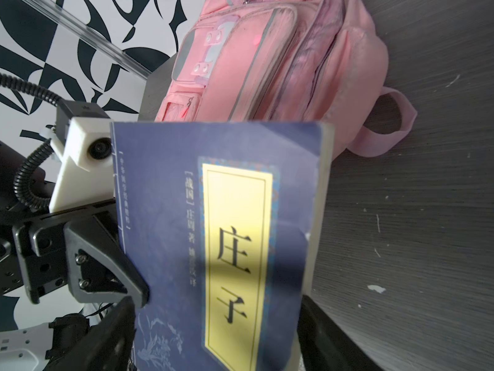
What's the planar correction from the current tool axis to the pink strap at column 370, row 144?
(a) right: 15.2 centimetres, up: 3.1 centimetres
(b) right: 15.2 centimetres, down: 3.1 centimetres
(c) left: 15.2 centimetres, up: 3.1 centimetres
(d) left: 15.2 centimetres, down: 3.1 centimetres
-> (a) right: 15.2 centimetres, up: 3.1 centimetres
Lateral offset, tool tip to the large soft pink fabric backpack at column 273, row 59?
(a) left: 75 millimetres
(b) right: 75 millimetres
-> (b) right: 75 millimetres
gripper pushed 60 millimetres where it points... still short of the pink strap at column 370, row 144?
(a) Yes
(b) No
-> (a) Yes
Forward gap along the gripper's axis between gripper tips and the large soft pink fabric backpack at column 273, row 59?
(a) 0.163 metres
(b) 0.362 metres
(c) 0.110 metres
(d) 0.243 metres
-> (d) 0.243 metres
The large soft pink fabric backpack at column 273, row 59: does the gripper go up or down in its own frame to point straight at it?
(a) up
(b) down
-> (a) up
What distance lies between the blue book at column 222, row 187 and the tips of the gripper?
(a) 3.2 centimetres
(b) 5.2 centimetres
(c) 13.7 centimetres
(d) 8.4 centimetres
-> (b) 5.2 centimetres
